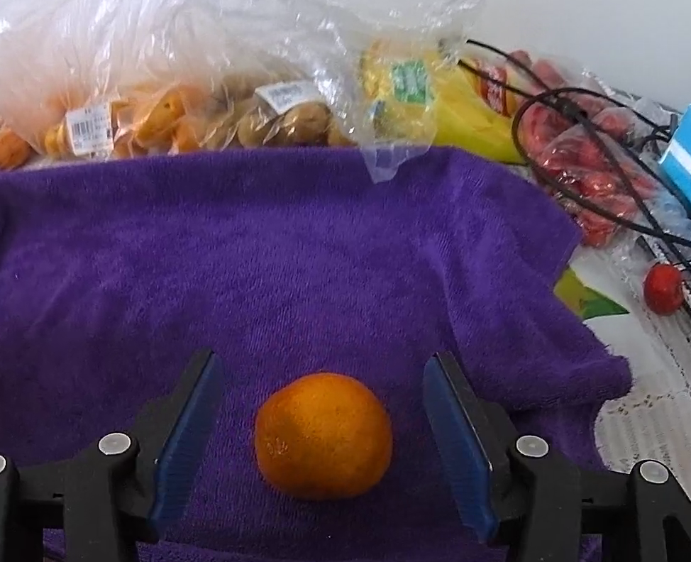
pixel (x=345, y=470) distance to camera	120 millimetres
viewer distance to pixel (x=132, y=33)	220 millimetres
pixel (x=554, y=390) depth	128 millimetres
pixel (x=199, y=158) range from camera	234 millimetres
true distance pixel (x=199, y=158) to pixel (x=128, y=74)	95 millimetres
